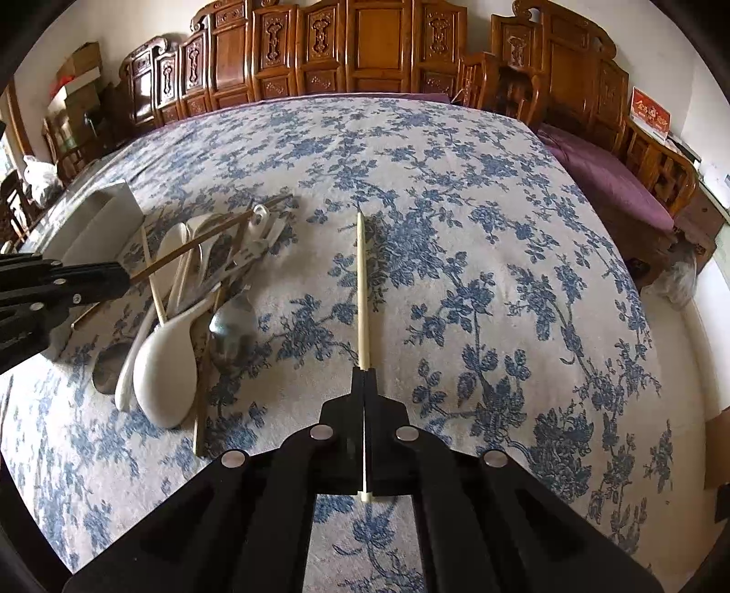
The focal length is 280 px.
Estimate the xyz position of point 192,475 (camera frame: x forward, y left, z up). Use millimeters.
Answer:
(108, 90, -88)

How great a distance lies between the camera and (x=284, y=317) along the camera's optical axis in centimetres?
16.4

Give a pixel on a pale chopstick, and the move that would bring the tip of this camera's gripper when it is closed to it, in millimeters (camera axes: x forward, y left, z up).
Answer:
(362,292), offset (39, 2, 46)

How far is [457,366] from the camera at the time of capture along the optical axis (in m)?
0.14

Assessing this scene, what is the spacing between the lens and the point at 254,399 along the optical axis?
135 millimetres

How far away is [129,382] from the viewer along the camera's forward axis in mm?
132

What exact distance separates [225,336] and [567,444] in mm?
204

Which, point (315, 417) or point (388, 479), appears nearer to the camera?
point (388, 479)

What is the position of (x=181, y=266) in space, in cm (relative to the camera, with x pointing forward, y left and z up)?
(17.8, 13.7, 3.1)

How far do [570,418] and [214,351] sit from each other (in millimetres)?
211

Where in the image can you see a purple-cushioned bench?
(606, 183)

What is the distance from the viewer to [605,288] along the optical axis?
171 mm

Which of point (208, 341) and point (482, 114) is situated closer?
point (208, 341)

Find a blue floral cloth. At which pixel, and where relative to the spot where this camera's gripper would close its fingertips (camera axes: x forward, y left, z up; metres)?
[455,273], offset (0.050, -0.060, 0.059)

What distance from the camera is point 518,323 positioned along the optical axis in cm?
15.7

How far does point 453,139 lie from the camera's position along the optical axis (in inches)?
12.60

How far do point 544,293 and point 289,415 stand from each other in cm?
18.1

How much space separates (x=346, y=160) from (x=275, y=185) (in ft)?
0.27

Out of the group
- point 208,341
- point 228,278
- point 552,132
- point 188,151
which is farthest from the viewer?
point 552,132

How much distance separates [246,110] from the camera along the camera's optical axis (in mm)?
482
